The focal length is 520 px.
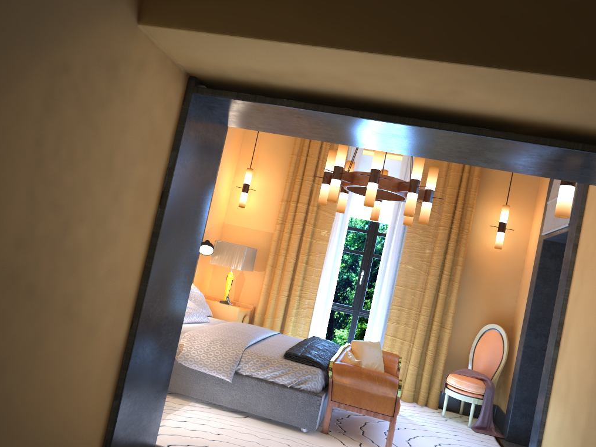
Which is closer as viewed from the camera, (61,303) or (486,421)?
(61,303)

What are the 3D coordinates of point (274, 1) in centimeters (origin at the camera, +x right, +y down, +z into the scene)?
(-10, -90, 214)

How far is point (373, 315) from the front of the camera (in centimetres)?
652

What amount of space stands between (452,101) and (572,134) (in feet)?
1.99

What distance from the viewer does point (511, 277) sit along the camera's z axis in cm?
634

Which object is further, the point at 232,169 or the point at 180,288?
the point at 232,169

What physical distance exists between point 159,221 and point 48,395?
38.6 inches

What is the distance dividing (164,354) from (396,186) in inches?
99.6

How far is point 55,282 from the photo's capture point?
2026 mm

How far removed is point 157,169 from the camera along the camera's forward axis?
104 inches

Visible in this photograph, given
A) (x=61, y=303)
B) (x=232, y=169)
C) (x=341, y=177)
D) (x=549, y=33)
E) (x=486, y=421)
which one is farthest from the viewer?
(x=232, y=169)

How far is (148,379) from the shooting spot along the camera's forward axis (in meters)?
2.90

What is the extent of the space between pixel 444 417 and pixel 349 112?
4.47 meters

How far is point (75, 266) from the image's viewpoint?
7.00 feet

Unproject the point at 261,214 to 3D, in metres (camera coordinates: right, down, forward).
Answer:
(-0.50, -0.11, 7.05)

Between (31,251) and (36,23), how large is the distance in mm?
776

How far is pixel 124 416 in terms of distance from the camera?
2707 millimetres

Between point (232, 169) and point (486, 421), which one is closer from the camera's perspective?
point (486, 421)

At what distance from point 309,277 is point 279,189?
1274 mm

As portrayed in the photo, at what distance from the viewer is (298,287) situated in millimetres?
6606

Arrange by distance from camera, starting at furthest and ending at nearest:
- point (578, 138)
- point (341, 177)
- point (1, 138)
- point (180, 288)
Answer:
point (341, 177) > point (180, 288) > point (578, 138) > point (1, 138)

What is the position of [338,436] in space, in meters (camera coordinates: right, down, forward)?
(0.34, 1.78, 4.31)

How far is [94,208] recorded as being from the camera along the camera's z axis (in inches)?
86.1
